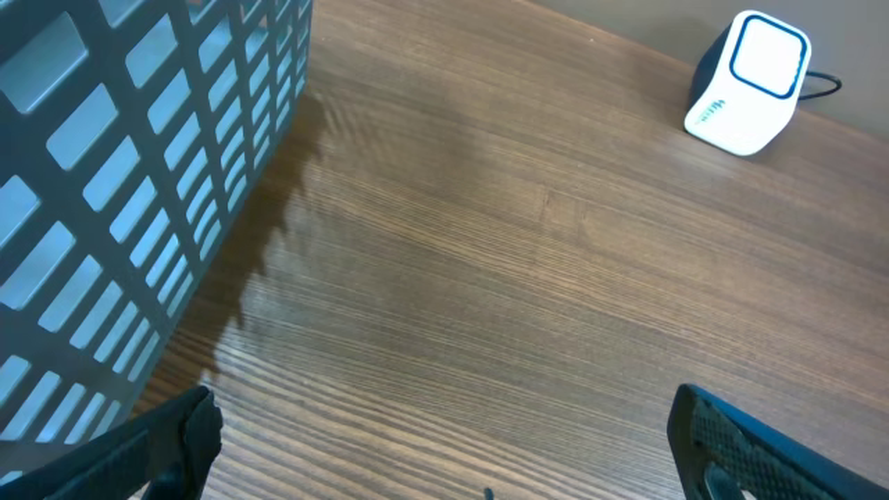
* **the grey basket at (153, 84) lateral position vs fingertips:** Left: 9.9 cm
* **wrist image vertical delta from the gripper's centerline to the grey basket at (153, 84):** Up: 5.6 cm
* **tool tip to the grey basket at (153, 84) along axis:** 9.1 cm
